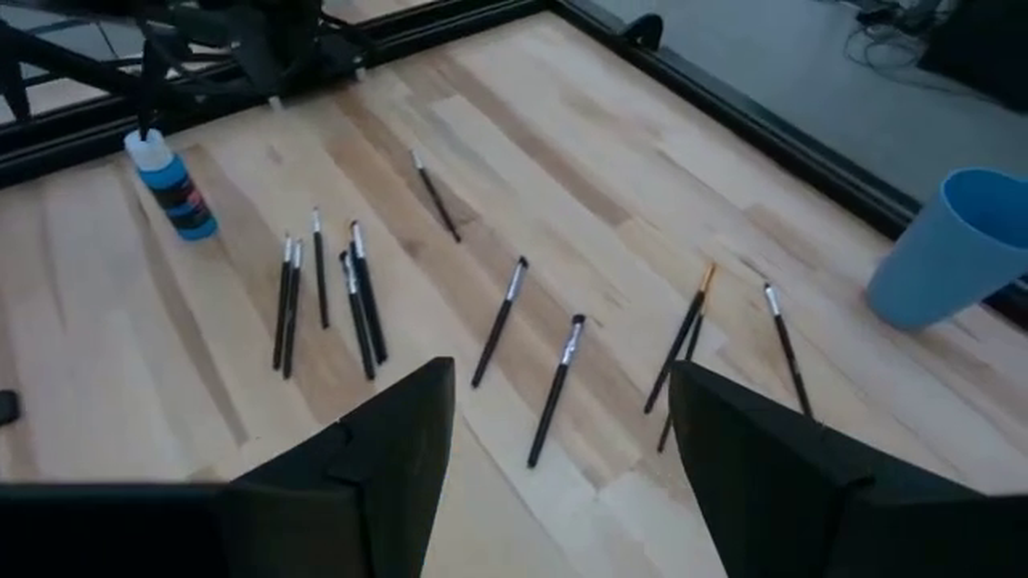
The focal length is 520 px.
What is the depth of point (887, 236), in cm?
51.9
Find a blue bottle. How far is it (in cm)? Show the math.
Position in the image: (158, 162)
Edge pixels: (144, 138), (200, 237)
Size in the image = √((200 - 144)² + (237 - 138)²) = 114 px
Real size ≈ 9.6 cm
Depth = focal length · real size / size in the image = 520 · 9.6 / 114 = 43.8 cm
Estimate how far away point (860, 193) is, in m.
0.530
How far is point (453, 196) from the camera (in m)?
0.523
